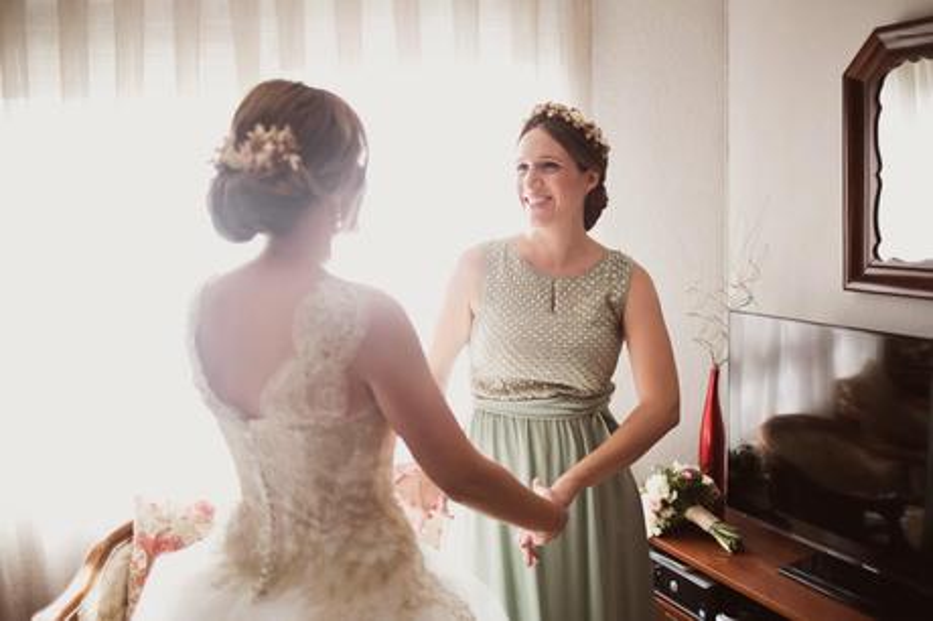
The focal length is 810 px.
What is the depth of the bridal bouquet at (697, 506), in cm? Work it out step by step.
Edges: (645, 531), (738, 532)
True size ≈ 28.5 cm
Size in the image = √((738 - 645)² + (532 - 531)²) = 93 px
Depth = focal length × true size / size in the image = 810 × 28.5 / 93 = 248.2 cm
